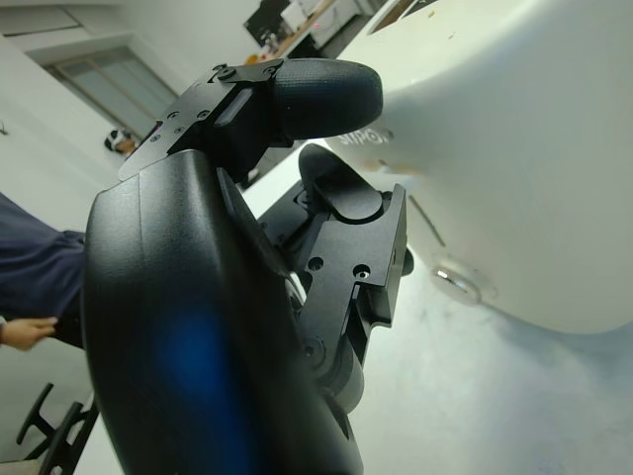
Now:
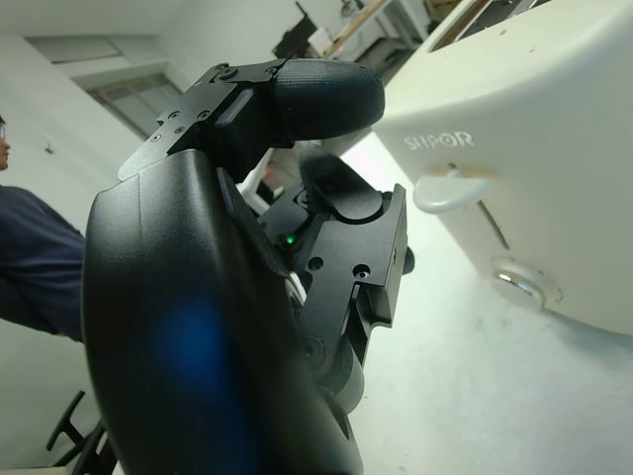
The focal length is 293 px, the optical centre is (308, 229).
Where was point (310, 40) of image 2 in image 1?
[283, 14]
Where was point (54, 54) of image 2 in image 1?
[6, 26]
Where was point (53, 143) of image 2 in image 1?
[9, 125]
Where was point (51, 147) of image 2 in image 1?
[6, 129]
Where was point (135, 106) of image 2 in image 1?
[97, 83]
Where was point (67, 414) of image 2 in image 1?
[36, 407]
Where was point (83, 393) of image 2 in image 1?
[52, 385]
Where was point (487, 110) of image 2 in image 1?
[404, 104]
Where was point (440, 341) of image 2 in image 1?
[389, 334]
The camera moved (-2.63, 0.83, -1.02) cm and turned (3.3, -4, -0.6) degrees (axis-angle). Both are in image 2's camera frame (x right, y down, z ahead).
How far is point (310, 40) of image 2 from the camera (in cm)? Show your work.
Same point in image 1: (283, 14)
Lens distortion: small
Without the rotation = (283, 14) rotated by (-3.3, 4, 0.6) degrees = (306, 39)
Disparity in x = 306 - 310 = -4 px, too small to triangulate
Depth by eye ~ 267.0 cm
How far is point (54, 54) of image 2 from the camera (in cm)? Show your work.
Same point in image 1: (6, 26)
Lens distortion: too large to triangulate
Depth by eye ~ 251.2 cm
